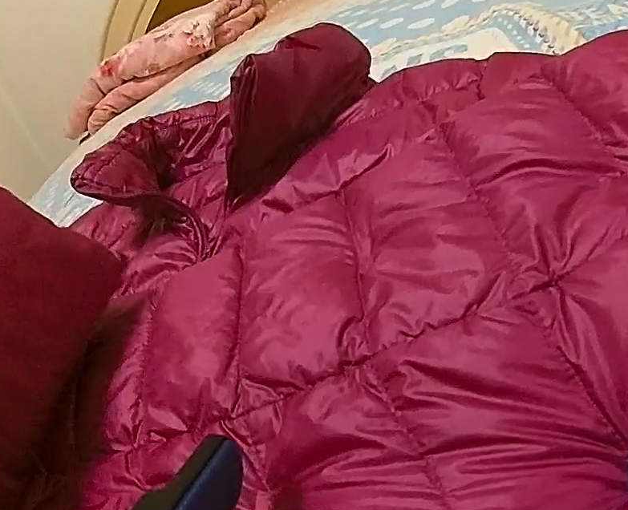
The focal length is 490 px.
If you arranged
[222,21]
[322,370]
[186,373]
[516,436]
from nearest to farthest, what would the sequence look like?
1. [516,436]
2. [322,370]
3. [186,373]
4. [222,21]

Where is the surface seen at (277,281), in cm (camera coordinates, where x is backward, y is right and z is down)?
(-18.1, -1.4, 0.9)

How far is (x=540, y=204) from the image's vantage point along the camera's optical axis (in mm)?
133

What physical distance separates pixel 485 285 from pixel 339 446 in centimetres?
5.8

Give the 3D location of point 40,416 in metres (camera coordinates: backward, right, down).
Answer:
(-0.186, -0.125, 0.065)

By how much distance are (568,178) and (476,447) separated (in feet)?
0.277

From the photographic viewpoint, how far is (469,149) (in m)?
0.167

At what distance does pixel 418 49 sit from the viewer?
1.289 ft

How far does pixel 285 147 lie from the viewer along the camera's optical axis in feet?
0.839

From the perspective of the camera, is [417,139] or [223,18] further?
[223,18]

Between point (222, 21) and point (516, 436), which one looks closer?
point (516, 436)

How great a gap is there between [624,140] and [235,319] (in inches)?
5.82

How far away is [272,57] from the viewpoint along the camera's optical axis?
0.765ft

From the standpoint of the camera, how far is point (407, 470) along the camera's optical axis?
0.108 metres

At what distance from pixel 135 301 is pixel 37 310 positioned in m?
0.062

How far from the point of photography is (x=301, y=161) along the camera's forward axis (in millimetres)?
246

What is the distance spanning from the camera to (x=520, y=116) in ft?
0.533

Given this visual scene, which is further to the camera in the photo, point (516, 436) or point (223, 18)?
point (223, 18)

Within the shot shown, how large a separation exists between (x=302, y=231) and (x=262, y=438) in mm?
88

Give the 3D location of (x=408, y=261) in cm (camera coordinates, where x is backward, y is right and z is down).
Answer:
(-15.0, 2.9, 0.2)

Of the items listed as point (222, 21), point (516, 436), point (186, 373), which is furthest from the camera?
point (222, 21)

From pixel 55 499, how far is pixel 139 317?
9.2 cm

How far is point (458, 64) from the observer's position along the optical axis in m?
0.258
